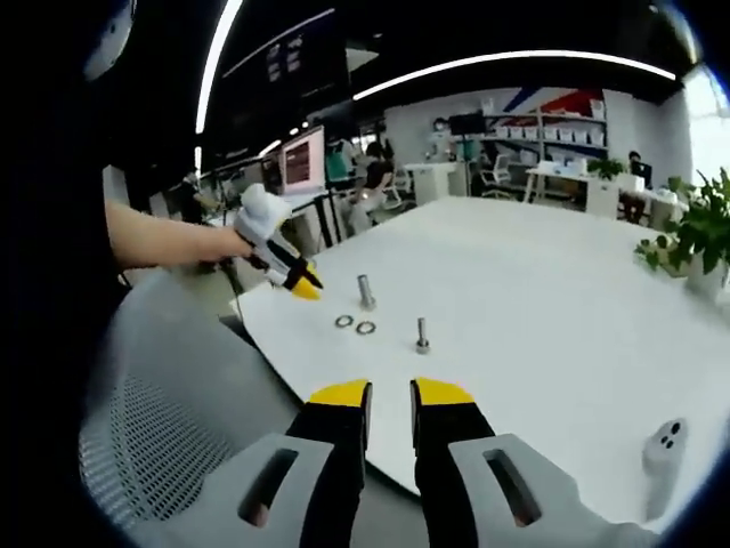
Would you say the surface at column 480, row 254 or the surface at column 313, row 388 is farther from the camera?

The surface at column 480, row 254, it's more distant.

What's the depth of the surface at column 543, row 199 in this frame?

The camera is 145.9 inches from the surface at column 543, row 199.

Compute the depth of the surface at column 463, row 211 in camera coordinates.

The surface at column 463, row 211 sits about 38.1 inches away.

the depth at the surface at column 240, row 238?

Approximately 12.6 inches.

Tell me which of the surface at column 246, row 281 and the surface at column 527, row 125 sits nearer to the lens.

That would be the surface at column 246, row 281.

